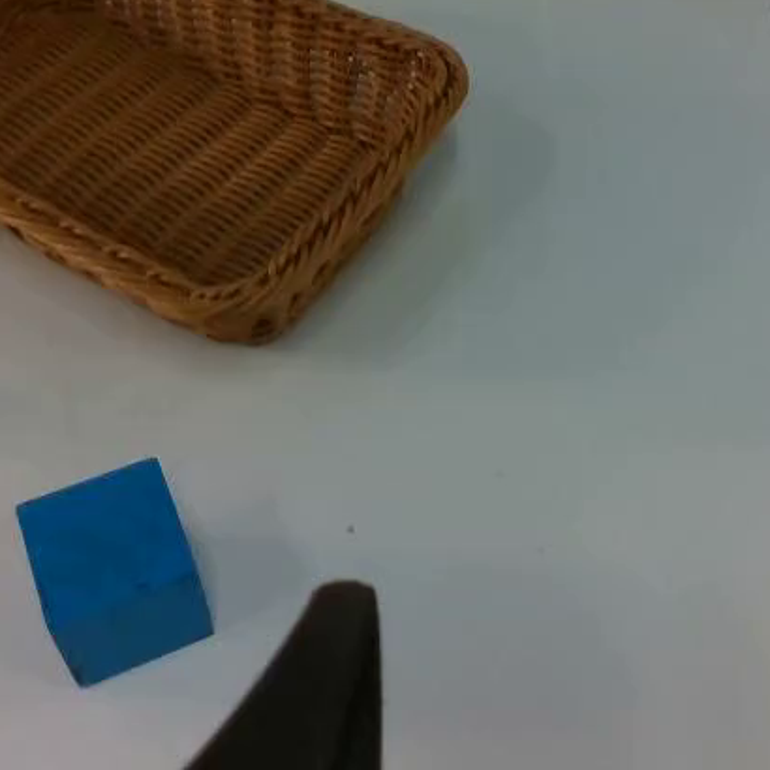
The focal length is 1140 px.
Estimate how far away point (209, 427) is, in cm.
47.6
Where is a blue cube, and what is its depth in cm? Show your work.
Position in the image: (115, 569)
Edge pixels: (81, 481), (145, 661)
Size in pixels = sqrt((145 - 81)**2 + (661 - 481)**2) = 191 px
True size ~ 6.8 cm
Depth = focal length * true size / size in pixels = 1140 * 6.8 / 191 = 40.6 cm
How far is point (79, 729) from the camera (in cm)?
39.7
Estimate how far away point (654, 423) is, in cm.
47.9
